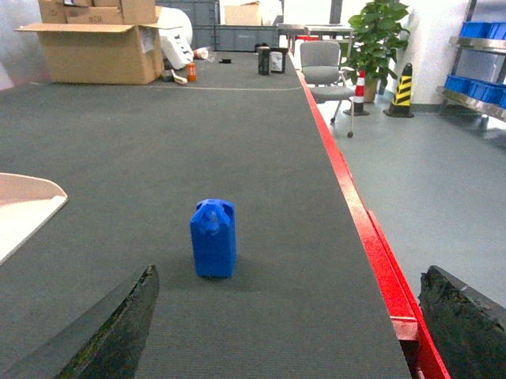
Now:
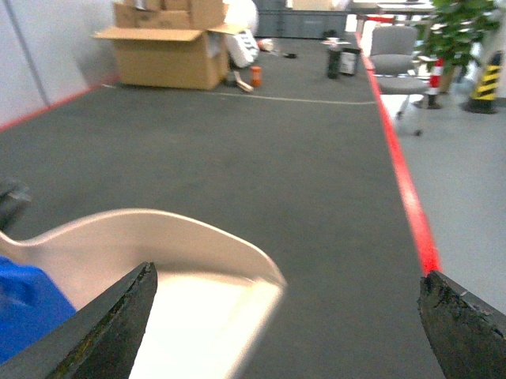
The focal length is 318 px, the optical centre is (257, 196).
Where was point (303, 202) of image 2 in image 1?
[235, 151]
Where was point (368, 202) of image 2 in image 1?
[294, 148]
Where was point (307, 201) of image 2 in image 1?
[239, 150]
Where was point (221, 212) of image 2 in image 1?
[156, 161]
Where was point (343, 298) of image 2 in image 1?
[271, 205]
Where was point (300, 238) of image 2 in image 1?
[232, 172]
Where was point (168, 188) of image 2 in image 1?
[102, 149]
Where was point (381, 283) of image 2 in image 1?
[304, 194]
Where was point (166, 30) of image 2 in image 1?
[96, 24]
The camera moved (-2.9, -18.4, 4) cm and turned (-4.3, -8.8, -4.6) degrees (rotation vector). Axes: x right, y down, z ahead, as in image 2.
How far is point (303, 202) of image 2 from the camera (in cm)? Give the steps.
Same point in image 1: (235, 151)
Lens distortion: small
With the camera's turn undone = (235, 151) rotated by (4.3, 8.8, 4.6) degrees = (289, 127)
Disparity in y = 127 − 202 = -75 px
Pixels from centre = 127 − 196 = -69 px
Depth = (focal length × move down − pixels from centre × move ahead) / disparity = (318 × (-18.4) − (-69) × 4) / (-75) = (-5851.2 − (-276)) / (-75) = -5575.2 / (-75) = 74.3 cm
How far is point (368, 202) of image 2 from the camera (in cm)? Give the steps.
Same point in image 1: (294, 148)
Lens distortion: small
With the camera's turn undone = (294, 148) rotated by (4.3, 8.8, 4.6) degrees = (351, 127)
Disparity in y = 127 − 202 = -75 px
Pixels from centre = 127 − 196 = -69 px
Depth = (focal length × move down − pixels from centre × move ahead) / disparity = (318 × (-18.4) − (-69) × 4) / (-75) = (-5851.2 − (-276)) / (-75) = -5575.2 / (-75) = 74.3 cm
